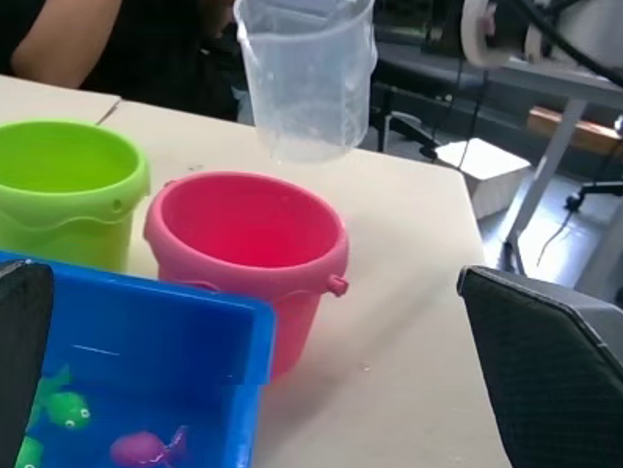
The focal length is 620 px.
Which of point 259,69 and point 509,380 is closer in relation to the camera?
point 509,380

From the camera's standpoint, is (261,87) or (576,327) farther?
(261,87)

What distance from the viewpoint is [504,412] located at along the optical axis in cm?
8.6

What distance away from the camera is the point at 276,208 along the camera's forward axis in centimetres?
40.3

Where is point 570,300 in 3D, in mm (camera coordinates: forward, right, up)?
(79, 31, -8)

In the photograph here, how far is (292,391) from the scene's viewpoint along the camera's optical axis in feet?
1.198

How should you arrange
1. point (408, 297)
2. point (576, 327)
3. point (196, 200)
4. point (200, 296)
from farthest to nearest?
point (408, 297), point (196, 200), point (200, 296), point (576, 327)

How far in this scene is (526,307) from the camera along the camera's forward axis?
0.082 metres

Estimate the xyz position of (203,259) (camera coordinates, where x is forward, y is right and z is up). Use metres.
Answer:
(0.314, -0.056, -0.014)

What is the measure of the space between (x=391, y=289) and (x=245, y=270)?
200mm

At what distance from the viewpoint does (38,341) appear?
0.087m

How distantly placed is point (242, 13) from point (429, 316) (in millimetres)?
250

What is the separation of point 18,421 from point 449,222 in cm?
56.2

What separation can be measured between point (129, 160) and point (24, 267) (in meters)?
0.349

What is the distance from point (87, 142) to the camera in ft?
1.373

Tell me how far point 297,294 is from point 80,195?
0.133 meters

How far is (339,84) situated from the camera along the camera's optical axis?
0.394 metres

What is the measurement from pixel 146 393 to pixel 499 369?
0.843 ft

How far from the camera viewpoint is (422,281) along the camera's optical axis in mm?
504

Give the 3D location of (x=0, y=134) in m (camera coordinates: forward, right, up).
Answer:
(0.373, -0.198, 0.064)

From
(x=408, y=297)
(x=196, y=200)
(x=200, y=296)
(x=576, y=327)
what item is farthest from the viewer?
(x=408, y=297)

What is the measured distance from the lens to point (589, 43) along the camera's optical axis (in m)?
0.350

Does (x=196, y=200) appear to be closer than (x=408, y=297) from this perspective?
Yes
